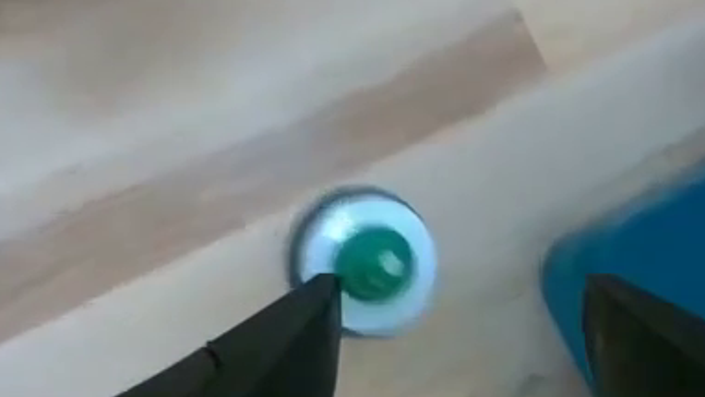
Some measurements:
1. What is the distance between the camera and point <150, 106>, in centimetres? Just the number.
21.3
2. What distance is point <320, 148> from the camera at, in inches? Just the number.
8.5
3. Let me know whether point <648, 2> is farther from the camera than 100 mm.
Yes.
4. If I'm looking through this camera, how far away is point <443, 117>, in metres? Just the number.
0.221
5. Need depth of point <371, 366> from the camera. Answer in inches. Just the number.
8.3
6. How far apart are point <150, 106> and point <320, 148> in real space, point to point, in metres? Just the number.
0.060
